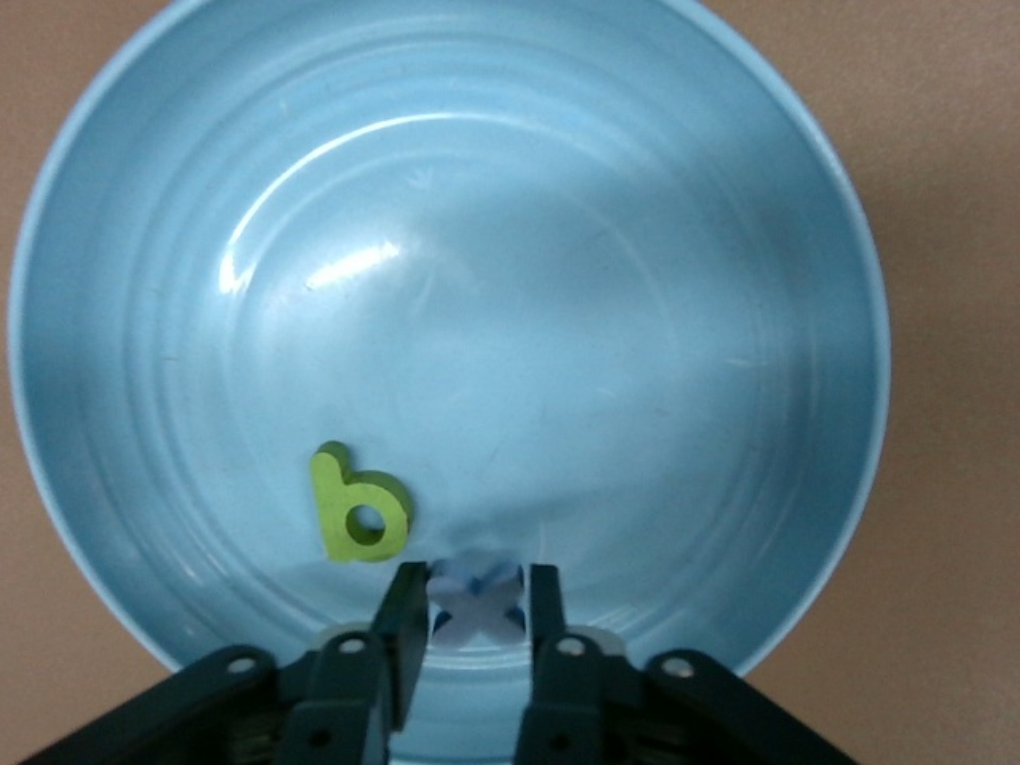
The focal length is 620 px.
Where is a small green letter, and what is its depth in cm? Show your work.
Pixel: (341, 490)
Endpoints: (317, 508), (404, 492)
Apparent span = √((404 − 317)² + (508 − 492)²) = 88 px
Actual span ≈ 2.3 cm
Distance from the camera = focal length × actual span ÷ apparent span = 620 × 2.3 ÷ 88 = 16.2 cm
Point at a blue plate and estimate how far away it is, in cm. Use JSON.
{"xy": [533, 251], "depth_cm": 15.3}
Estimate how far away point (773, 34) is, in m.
0.143
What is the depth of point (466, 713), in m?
0.175
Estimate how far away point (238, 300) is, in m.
0.157
